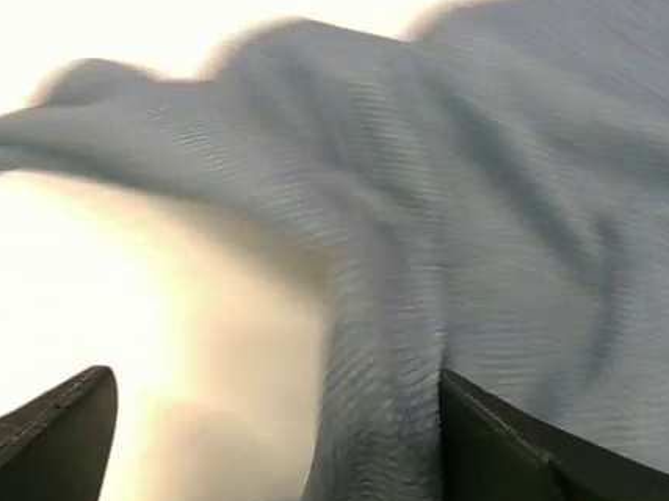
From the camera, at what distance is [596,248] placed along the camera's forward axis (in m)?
0.196

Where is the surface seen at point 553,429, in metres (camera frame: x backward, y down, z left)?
(-0.102, 0.029, -0.035)

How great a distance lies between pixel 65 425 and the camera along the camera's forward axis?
0.355 ft

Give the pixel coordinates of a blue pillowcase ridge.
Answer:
(525,201)

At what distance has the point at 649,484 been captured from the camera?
0.077 metres

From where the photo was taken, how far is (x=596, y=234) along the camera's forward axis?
19.7 centimetres

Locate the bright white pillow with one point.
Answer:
(83, 281)

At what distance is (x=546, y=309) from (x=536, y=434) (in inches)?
3.92

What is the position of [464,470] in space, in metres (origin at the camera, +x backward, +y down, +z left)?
(-0.115, 0.041, -0.024)

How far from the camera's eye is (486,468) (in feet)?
0.341

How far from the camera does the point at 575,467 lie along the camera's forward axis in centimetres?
8.4

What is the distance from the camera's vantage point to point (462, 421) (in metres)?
0.116

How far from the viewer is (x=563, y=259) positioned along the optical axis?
0.197 metres
